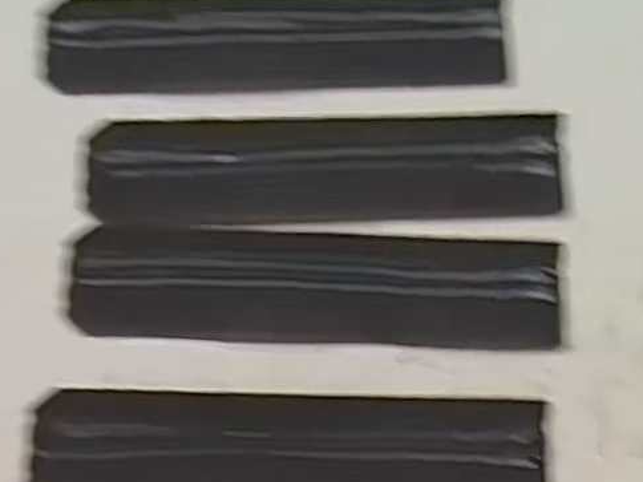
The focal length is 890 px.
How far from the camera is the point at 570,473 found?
24.4 cm

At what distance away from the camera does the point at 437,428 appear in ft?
0.799

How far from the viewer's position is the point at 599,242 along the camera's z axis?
0.263 meters

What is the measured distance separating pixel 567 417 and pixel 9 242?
6.47 inches

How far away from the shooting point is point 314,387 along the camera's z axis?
241 millimetres

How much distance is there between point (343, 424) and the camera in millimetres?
240

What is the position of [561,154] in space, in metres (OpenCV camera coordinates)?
(0.071, -0.025, 0.269)

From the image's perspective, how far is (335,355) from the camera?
245 mm

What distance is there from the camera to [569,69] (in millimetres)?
275

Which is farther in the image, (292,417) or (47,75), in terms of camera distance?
(47,75)

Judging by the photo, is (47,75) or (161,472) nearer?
(161,472)

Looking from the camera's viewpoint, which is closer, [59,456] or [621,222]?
[59,456]

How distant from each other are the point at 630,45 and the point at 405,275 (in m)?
0.100

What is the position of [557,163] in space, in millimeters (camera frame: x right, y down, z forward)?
(69, -23, 268)

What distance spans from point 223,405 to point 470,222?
0.090 m

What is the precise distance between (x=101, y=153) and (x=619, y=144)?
0.153m

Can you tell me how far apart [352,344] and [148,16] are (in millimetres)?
119

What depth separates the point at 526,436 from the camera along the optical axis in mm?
245

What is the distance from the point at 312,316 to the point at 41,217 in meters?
0.083

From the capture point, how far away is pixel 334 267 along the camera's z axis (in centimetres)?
26.2

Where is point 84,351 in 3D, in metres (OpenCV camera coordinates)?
(-0.066, 0.030, 0.240)
